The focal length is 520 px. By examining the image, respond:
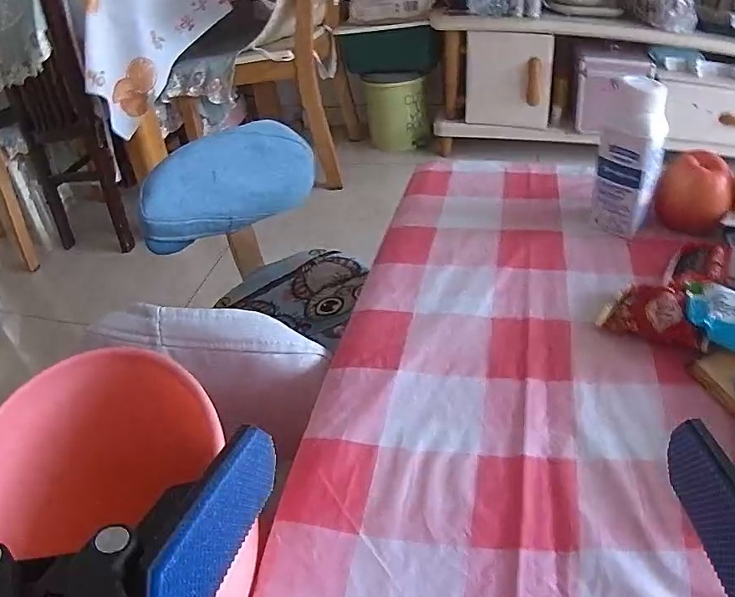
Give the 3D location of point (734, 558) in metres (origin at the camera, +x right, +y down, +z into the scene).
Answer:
(0.061, 0.047, 0.064)

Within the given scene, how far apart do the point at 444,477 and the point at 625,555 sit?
0.104 metres

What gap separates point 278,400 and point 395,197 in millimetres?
1117

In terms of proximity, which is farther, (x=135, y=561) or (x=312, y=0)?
(x=312, y=0)

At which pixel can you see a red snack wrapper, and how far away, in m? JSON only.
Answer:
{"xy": [643, 311], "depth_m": 0.306}

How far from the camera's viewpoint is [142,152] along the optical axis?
4.027 feet

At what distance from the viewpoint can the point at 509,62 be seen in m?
1.283

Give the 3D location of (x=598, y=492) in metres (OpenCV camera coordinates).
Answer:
(0.116, 0.104, 0.236)

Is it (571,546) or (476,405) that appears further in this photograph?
(476,405)

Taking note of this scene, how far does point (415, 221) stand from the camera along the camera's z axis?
18.22 inches

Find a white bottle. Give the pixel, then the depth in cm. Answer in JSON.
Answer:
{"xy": [625, 157], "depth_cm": 35.7}

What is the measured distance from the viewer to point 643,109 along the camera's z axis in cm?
33.1

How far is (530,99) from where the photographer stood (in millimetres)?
1328

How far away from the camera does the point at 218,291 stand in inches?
47.51

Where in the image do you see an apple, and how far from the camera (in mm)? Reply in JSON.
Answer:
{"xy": [694, 190], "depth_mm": 363}

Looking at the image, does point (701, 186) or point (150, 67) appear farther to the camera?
point (150, 67)

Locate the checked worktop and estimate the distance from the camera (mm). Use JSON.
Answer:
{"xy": [472, 569], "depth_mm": 219}

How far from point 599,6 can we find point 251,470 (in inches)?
59.04

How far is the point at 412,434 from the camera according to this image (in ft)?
0.943

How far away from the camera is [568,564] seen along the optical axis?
21.0 centimetres

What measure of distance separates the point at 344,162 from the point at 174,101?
1.913 ft

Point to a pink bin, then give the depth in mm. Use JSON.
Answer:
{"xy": [69, 471], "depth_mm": 301}
